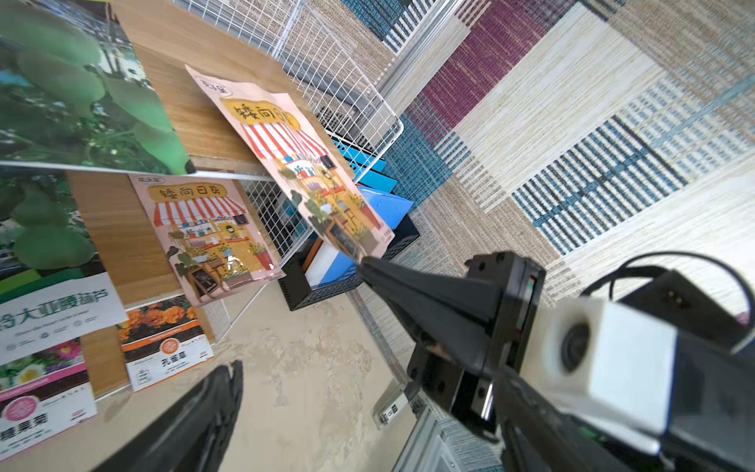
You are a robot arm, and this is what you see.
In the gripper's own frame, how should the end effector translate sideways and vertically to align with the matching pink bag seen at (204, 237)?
It's 186 mm to the left and 58 mm down in the gripper's frame.
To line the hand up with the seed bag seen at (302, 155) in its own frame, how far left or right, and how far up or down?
The sideways and vertical offset from the gripper's axis to the seed bag seen at (302, 155) is 52 mm to the left and 40 mm up.
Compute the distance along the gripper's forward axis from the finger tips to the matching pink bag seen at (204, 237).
That'd be 207 mm.
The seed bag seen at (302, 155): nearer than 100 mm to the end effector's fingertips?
no
